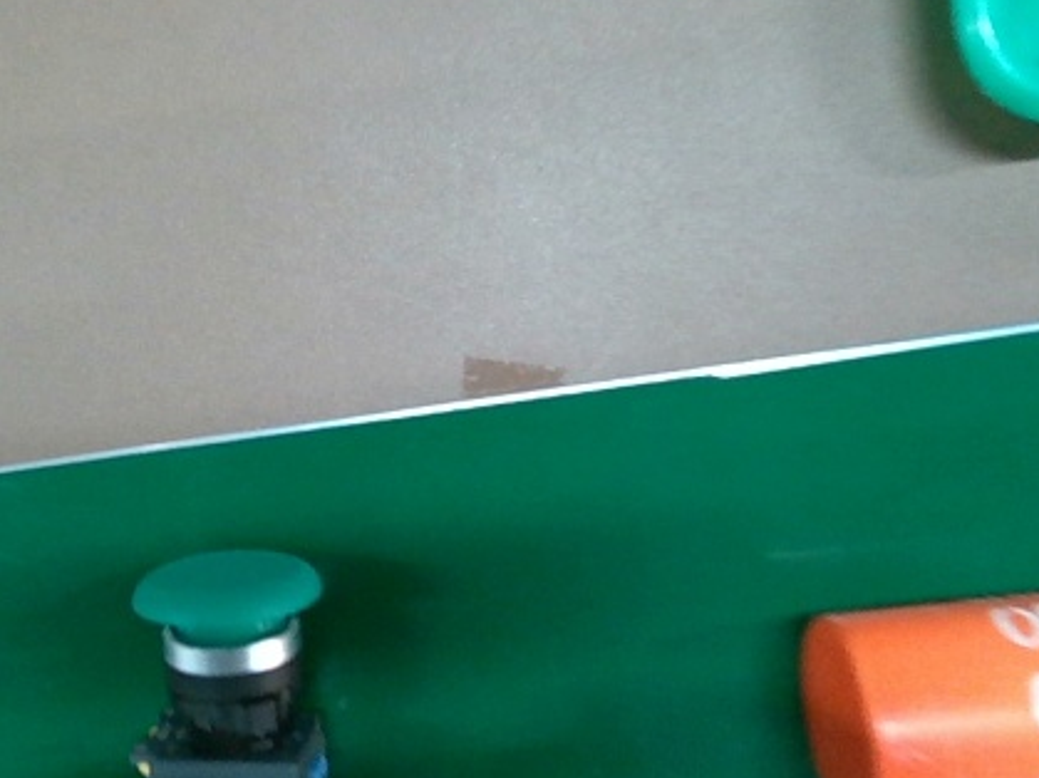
What's the z-distance of the green-capped button near (x=231, y=595) from the camera? Answer: It's roughly 199 mm from the lens.
From end to end, how long is the green-capped button near (x=231, y=595)? Answer: About 40 mm, I think.
